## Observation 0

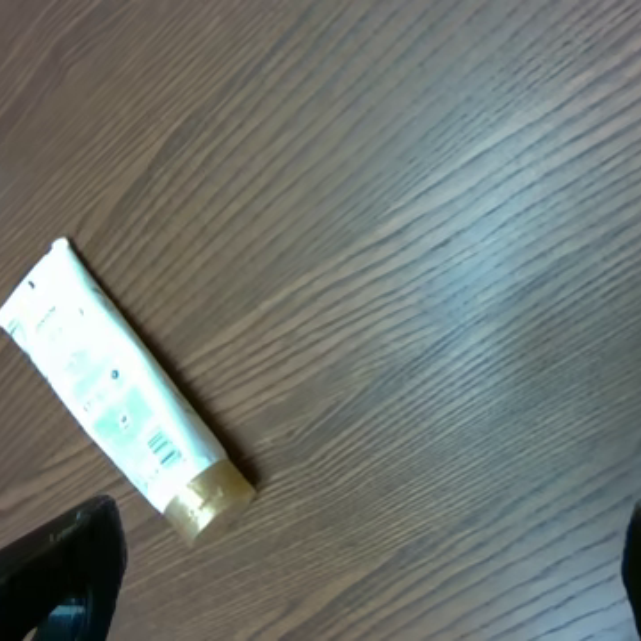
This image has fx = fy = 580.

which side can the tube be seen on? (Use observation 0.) Left.
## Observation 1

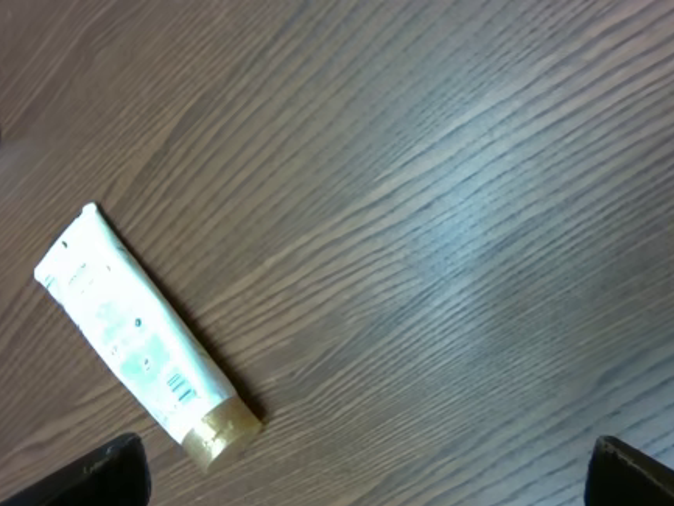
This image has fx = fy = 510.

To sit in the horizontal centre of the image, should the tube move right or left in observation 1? Right.
